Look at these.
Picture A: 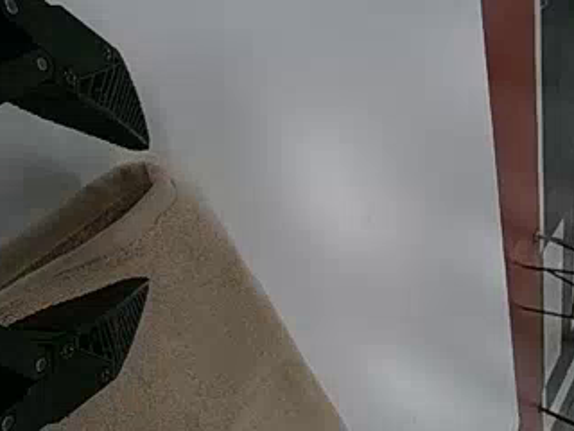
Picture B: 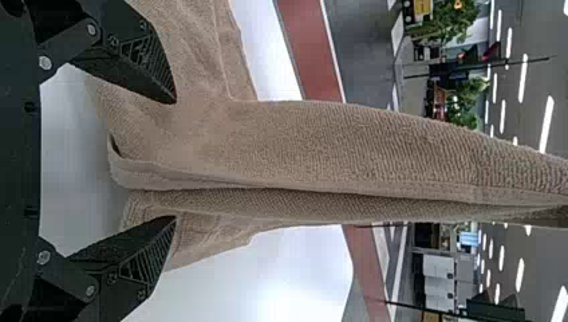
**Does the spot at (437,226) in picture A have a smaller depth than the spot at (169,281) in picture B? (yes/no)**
No

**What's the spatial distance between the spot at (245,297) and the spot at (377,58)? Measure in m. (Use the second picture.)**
5.001

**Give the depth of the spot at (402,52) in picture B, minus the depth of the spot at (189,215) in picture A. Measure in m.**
6.558

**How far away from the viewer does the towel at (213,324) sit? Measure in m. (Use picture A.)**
0.267

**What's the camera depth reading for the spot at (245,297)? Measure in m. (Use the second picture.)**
0.366

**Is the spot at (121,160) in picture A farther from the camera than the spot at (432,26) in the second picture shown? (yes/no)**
No

